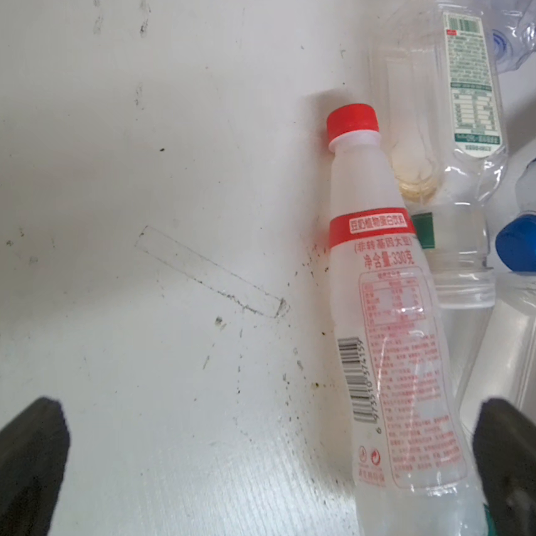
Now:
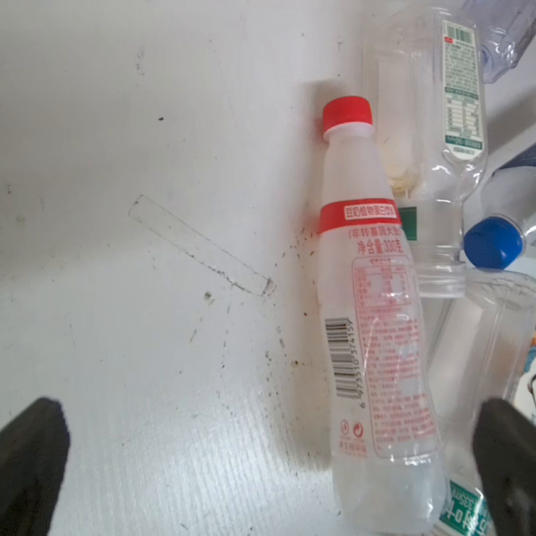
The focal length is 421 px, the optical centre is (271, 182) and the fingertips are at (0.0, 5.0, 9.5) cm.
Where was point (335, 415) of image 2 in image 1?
[354, 441]
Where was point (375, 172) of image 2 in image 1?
[382, 180]
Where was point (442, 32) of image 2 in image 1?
[444, 25]
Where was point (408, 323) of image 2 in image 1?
[423, 340]
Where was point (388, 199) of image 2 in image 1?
[397, 208]
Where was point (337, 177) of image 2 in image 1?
[343, 189]
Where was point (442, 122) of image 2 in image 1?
[451, 120]
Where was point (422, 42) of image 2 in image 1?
[429, 37]
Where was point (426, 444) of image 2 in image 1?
[451, 472]
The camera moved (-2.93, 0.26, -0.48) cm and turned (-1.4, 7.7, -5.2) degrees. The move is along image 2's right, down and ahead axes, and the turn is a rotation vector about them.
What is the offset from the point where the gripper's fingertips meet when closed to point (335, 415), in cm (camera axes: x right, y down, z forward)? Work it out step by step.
Same point in image 1: (354, 441)
Lens distortion: small
Corrected for the turn = (354, 441) rotated by (1.4, -7.7, 5.2) degrees = (273, 427)
Parallax in x = 273 - 335 = -62 px
Pixels from centre = 273 - 271 = 2 px
Depth = (focal length × move right - pixels from centre × move ahead) / parallax = (421 × (-2.93) - 2 × (-0.48)) / (-62) = (-1233.53 - (-0.96)) / (-62) = -1232.57 / (-62) = 19.9 cm
Right of the camera ≈ 3.0 cm
Down from the camera ≈ 10.3 cm
Offset = (right, down, depth) - fingertips = (3.0, 10.3, 19.9) - (0.0, 5.0, 9.5) = (3.0, 5.3, 10.4) cm
Would the fingertips close on that exact spot? no
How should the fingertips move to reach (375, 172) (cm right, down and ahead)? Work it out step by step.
Same point in image 1: (382, 180)
Lens distortion: small
Corrected for the turn = (382, 180) rotated by (1.4, -7.7, 5.2) degrees = (323, 177)
Parallax in x = 323 - 375 = -52 px
Pixels from centre = 323 - 271 = 52 px
Depth = (focal length × move right - pixels from centre × move ahead) / parallax = (421 × (-2.93) - 52 × (-0.48)) / (-52) = (-1233.53 - (-24.96)) / (-52) = -1208.57 / (-52) = 23.2 cm
Right of the camera = (x - centre x) × depth / focal length = (375 - 271) × 23.2 / 421 = 5.7 cm
Down from the camera = (y - centre y) × depth / focal length = (172 - 182) × 23.2 / 421 = -0.6 cm
Offset = (right, down, depth) - fingertips = (5.7, -0.6, 23.2) - (0.0, 5.0, 9.5) = (5.7, -5.6, 13.7) cm
Would the fingertips close on that exact spot? no
